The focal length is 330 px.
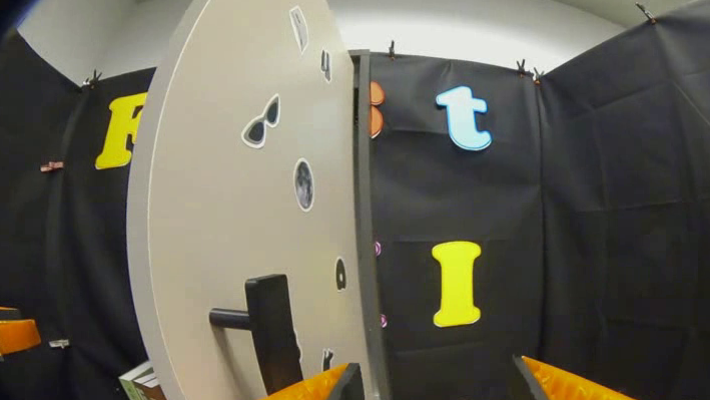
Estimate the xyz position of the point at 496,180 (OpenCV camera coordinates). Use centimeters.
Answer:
(48.6, -8.0, 103.4)

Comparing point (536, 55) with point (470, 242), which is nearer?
point (470, 242)

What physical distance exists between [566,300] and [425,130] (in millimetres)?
834

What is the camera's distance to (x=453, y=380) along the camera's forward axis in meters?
0.935

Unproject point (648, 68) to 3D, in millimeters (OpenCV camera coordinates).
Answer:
(786, -458, 548)

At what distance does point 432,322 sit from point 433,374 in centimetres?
23.0

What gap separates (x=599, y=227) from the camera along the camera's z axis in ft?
2.550

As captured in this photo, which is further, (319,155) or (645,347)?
(645,347)

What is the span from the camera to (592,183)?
0.817m

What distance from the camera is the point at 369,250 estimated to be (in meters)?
0.435

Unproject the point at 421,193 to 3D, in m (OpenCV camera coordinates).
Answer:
(0.210, -0.022, 1.005)

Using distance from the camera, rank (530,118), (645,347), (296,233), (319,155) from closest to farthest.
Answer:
1. (296,233)
2. (319,155)
3. (645,347)
4. (530,118)

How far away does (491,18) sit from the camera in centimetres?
125.0

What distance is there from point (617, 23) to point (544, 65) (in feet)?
3.694

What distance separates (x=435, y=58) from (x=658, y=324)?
4.114 ft

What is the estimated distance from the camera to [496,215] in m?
1.018

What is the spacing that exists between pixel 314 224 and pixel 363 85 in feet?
0.951

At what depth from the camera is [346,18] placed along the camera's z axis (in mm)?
1178

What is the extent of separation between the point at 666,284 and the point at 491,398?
32.30 inches

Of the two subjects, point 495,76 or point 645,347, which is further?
point 495,76

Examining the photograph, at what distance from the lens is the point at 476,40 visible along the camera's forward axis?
1.194 meters

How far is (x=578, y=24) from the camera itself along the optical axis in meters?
1.321

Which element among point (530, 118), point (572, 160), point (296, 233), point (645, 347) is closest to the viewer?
point (296, 233)
